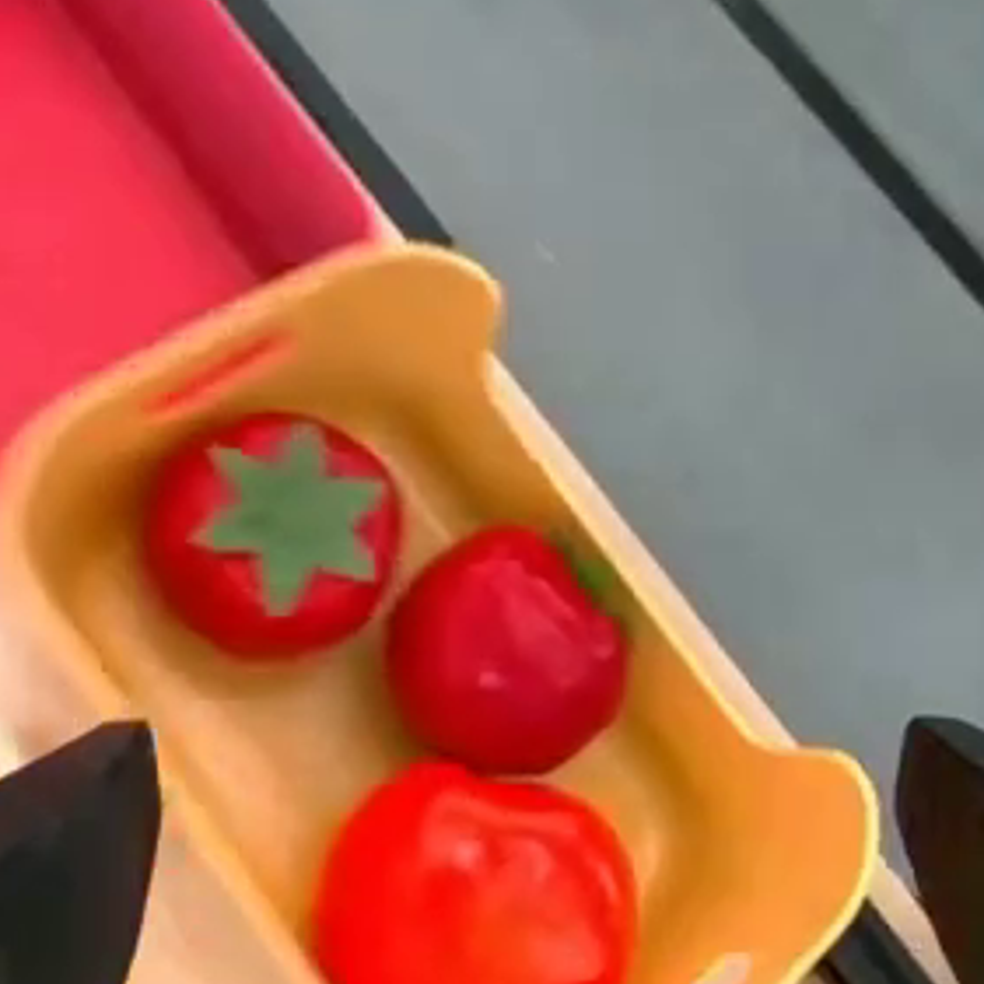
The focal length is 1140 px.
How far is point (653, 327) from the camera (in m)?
1.468
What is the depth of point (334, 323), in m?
0.297
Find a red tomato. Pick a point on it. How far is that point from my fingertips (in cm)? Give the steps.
Where the fingertips would meet: pixel (537, 777), depth ~ 10.9 cm
Red tomato: pixel (474, 891), depth ~ 26.4 cm
Forward = object depth - fingertip depth = 26.4 - 10.9 = 15.5 cm
Right of the fingertips ~ 0.1 cm
Down from the fingertips ~ 5.3 cm
Straight-line distance = sqrt(forward**2 + right**2 + down**2) = sqrt(15.5**2 + 0.1**2 + 5.3**2) = 16.4 cm
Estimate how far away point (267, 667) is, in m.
0.323
